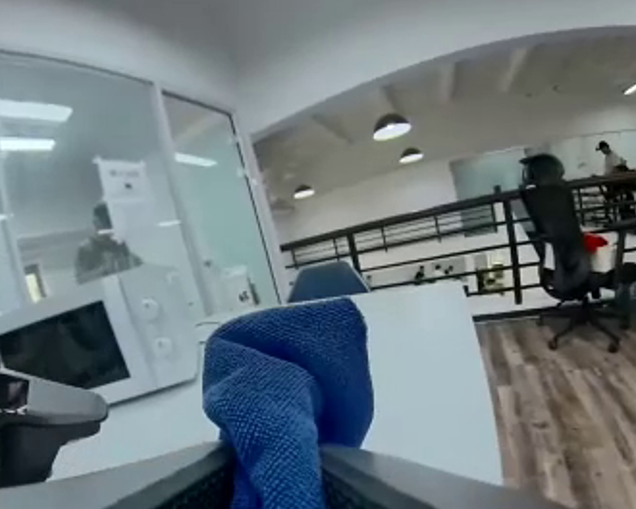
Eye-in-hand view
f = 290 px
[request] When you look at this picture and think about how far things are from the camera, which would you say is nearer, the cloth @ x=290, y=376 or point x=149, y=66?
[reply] The cloth @ x=290, y=376
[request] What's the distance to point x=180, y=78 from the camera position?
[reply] 6.2 feet
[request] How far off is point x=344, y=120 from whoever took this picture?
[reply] 14.2 feet
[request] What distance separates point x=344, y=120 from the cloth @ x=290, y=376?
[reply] 15.5 feet
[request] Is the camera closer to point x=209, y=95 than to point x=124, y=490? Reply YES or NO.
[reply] NO
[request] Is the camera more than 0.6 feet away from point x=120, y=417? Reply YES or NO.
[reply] YES
